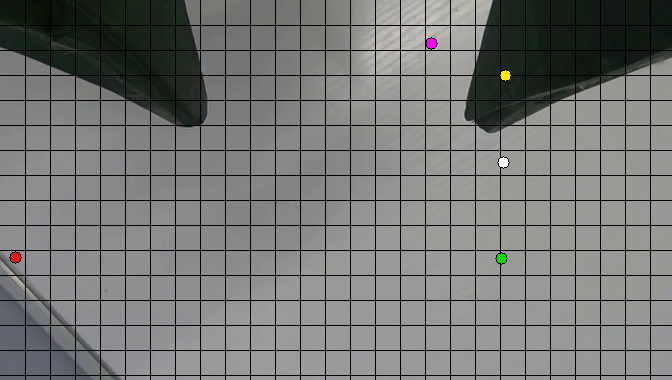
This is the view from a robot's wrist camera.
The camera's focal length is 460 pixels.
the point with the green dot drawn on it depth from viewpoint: 29.5 cm.
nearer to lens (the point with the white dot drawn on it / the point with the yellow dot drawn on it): The point with the yellow dot drawn on it.
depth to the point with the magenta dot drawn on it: 24.8 cm.
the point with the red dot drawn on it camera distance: 25.5 cm.
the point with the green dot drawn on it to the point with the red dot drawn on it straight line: 28.7 cm.
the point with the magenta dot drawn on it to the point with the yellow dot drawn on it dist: 13.7 cm.
